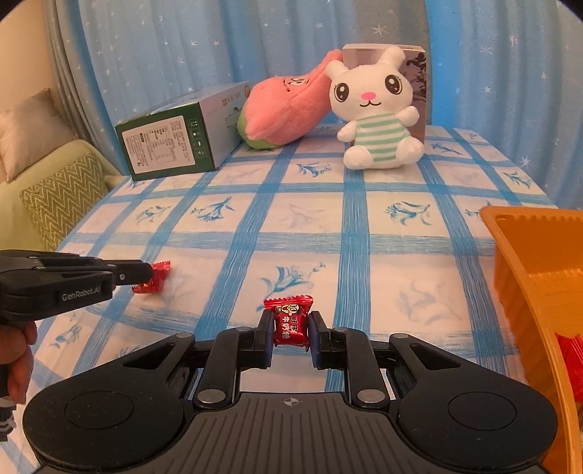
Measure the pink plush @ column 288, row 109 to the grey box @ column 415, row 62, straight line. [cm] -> It's about 23.4 centimetres.
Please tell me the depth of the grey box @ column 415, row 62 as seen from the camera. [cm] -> Roughly 32.0 centimetres from the viewpoint.
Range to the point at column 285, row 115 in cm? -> Approximately 42.6 centimetres.
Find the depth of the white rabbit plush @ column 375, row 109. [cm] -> 32.7 centimetres, roughly.
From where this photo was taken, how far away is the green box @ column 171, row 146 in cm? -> Depth: 43.4 centimetres.
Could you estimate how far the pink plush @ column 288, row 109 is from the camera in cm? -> Close to 42.6 centimetres.
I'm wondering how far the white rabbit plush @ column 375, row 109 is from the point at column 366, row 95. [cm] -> approx 2.5 centimetres
